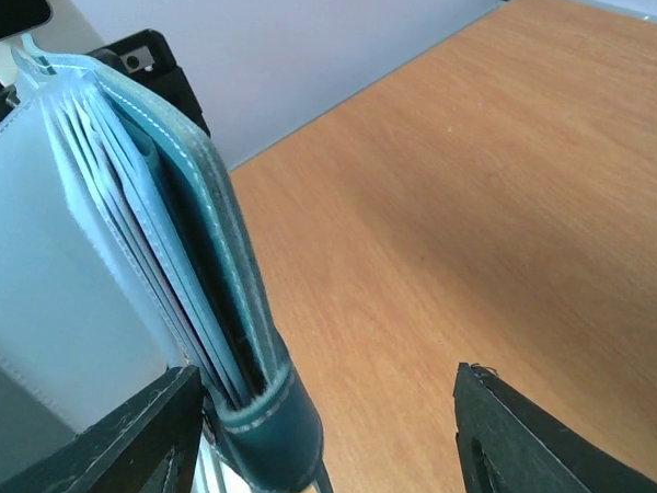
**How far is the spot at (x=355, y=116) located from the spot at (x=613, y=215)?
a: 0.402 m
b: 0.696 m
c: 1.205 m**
a

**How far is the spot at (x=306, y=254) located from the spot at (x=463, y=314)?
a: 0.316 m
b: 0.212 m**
b

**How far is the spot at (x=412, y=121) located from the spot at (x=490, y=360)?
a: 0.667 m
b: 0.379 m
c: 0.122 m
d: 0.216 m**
b

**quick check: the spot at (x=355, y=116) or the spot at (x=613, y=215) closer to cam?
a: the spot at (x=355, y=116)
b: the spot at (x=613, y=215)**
b

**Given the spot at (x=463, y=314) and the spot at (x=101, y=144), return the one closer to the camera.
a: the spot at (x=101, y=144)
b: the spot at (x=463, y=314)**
a

